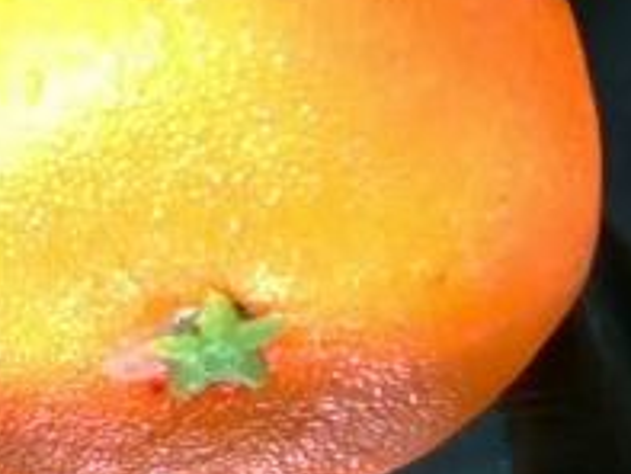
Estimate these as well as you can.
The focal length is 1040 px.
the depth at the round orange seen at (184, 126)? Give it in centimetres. 7.1 centimetres
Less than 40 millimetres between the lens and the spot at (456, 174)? no
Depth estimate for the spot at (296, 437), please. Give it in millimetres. 88 millimetres
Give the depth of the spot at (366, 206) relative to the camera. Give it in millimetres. 77 millimetres
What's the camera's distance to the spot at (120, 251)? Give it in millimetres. 74 millimetres
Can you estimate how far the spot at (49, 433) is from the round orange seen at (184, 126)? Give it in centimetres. 3.0 centimetres
